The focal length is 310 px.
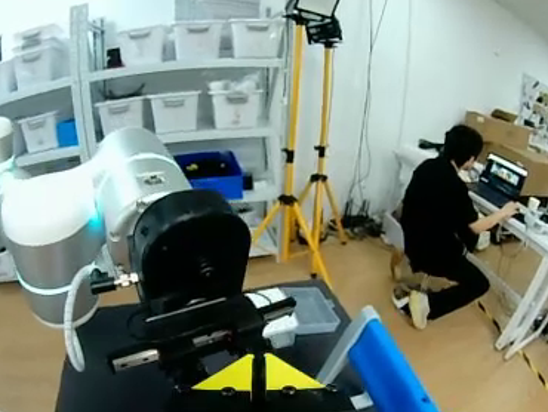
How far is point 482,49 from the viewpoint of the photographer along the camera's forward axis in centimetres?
250.3

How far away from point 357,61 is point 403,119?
0.699 meters

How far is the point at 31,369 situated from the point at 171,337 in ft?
5.942

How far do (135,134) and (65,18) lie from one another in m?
2.232

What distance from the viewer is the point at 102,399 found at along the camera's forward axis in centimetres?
46.2

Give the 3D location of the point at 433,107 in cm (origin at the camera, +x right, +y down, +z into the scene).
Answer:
(152.7, -98.7, 264.4)

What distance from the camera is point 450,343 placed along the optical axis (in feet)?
5.001

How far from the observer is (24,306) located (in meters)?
1.602

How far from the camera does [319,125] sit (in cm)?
241.9

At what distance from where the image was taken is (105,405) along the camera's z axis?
45.1cm

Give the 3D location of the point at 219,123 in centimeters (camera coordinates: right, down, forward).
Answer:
(-30.7, -48.1, 175.5)

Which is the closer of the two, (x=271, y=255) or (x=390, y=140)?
(x=271, y=255)

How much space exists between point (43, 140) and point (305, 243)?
2056 millimetres

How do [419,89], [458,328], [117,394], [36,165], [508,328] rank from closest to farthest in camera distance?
1. [117,394]
2. [508,328]
3. [458,328]
4. [36,165]
5. [419,89]

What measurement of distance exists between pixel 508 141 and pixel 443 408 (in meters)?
2.862

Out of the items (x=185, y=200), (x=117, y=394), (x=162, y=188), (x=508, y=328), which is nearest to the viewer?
(x=185, y=200)

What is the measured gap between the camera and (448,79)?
2.563 meters

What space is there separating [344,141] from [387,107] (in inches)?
20.49

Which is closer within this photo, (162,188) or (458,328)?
(162,188)

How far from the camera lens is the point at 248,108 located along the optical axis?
68.31 inches

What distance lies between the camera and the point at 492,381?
1218 mm

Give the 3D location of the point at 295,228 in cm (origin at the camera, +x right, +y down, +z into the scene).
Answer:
(16.8, 17.7, 244.1)

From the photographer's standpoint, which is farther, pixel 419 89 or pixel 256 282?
pixel 419 89
